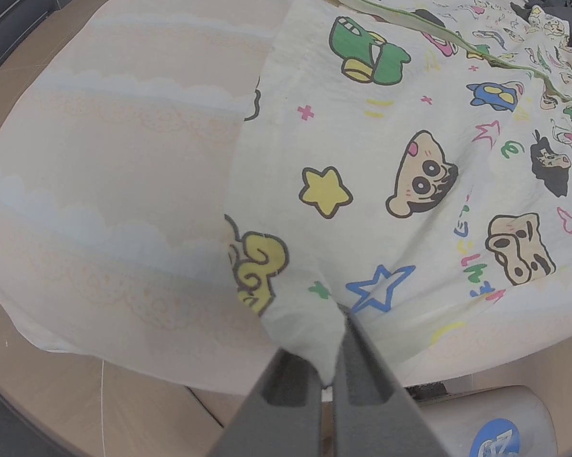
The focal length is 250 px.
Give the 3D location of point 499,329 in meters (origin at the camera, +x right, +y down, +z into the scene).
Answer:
(0.102, 0.056, 0.095)

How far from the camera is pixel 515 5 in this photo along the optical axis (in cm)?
26.6

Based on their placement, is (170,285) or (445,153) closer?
(170,285)

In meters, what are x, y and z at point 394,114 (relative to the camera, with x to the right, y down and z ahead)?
(0.066, -0.069, 0.131)

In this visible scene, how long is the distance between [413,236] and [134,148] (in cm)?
14.0

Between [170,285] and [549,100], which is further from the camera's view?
[549,100]

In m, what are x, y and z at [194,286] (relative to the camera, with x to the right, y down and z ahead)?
(-0.034, 0.022, 0.091)

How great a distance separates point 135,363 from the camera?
0.091m

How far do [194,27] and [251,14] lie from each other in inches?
1.84

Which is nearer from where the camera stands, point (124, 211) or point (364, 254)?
point (124, 211)

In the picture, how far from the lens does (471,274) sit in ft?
0.352

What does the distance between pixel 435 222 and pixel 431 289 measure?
3.4cm

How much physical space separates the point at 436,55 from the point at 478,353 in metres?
0.213

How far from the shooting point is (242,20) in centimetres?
14.5

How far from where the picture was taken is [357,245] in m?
0.115

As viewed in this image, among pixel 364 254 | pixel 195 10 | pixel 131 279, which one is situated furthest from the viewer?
pixel 195 10

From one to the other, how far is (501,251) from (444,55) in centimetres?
16.6

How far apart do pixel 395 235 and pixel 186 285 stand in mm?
95

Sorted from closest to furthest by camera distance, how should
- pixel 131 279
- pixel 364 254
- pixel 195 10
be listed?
pixel 131 279 → pixel 364 254 → pixel 195 10

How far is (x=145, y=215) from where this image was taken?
0.094 m

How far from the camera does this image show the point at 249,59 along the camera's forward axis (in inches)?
5.04

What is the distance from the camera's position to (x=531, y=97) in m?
0.153

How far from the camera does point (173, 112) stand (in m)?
0.110
